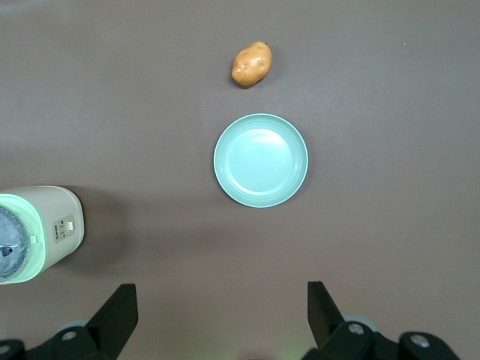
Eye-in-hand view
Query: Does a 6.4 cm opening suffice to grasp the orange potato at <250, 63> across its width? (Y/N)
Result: N.
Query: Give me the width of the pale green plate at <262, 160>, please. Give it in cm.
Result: 20.1 cm.
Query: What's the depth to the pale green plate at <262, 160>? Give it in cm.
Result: 62.3 cm.
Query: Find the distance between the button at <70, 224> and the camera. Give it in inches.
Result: 23.0 in.
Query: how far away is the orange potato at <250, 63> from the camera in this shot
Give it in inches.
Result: 22.1 in.
